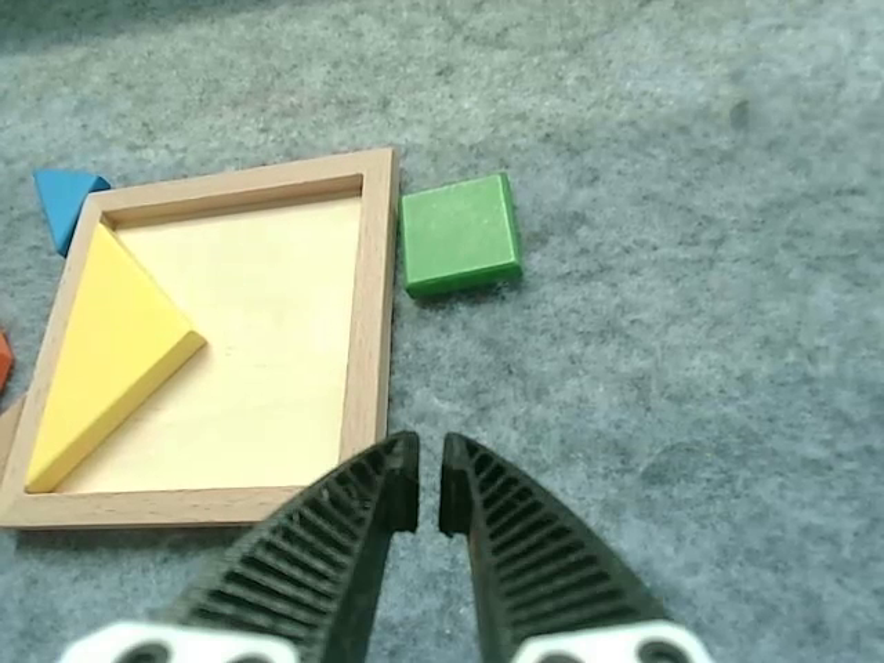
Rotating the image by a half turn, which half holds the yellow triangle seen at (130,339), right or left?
right
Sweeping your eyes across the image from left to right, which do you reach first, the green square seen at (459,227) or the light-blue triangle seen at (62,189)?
the light-blue triangle
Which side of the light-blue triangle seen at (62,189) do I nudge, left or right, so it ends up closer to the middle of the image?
left
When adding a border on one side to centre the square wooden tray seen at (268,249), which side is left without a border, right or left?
right
